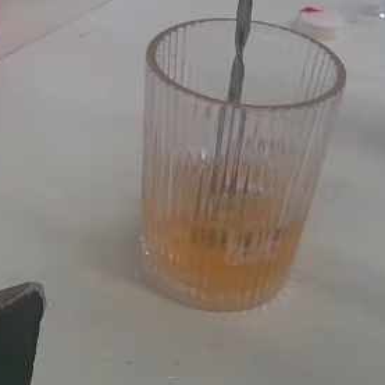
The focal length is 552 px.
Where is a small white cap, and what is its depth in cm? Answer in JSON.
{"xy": [317, 21], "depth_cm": 42.4}
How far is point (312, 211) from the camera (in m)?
0.262
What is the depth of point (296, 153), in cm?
17.3
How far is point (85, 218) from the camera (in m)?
0.253
